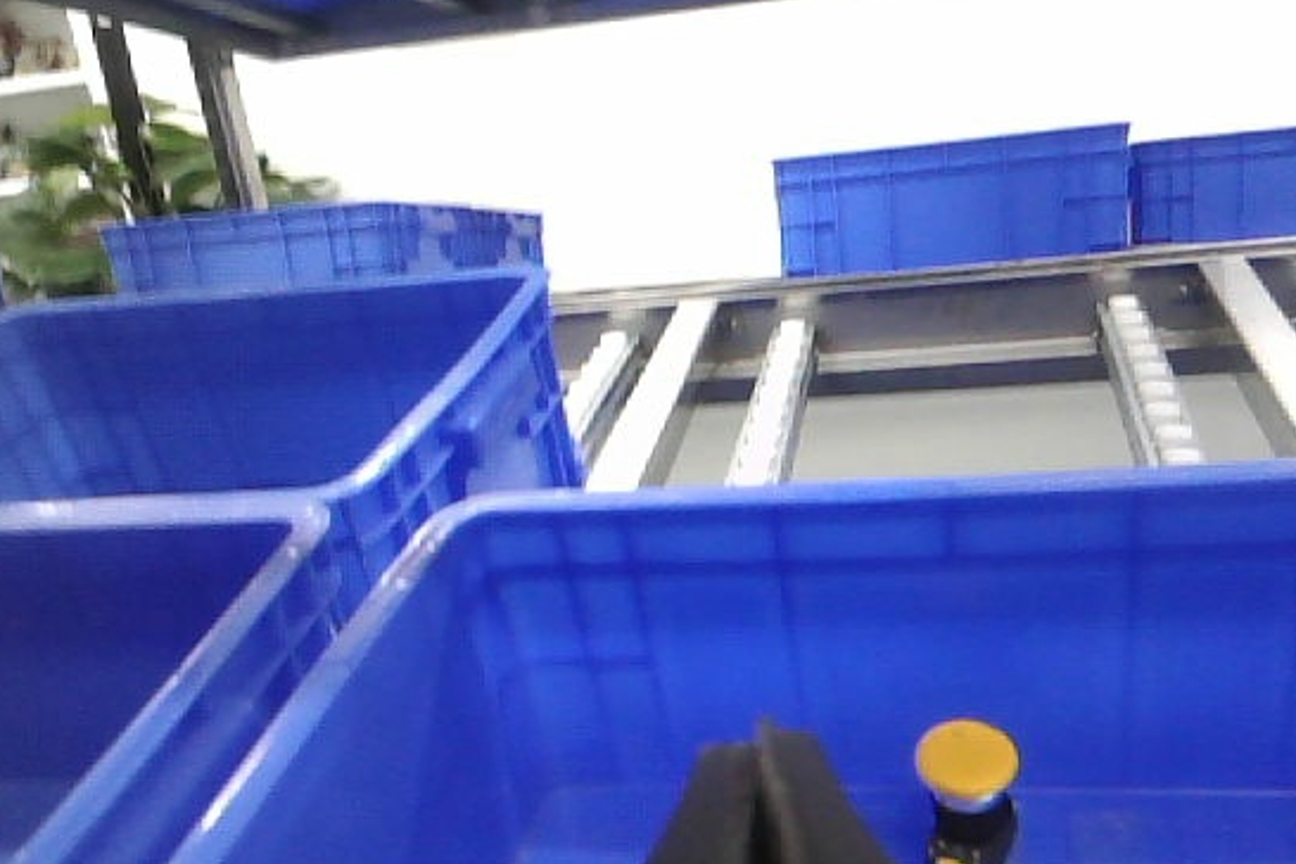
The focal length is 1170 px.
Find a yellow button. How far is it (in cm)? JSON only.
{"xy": [967, 758], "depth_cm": 44.5}
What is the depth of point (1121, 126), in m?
1.397
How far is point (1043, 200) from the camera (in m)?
1.433
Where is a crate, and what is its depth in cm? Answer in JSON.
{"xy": [1019, 195], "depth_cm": 143.5}
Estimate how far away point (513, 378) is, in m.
0.706
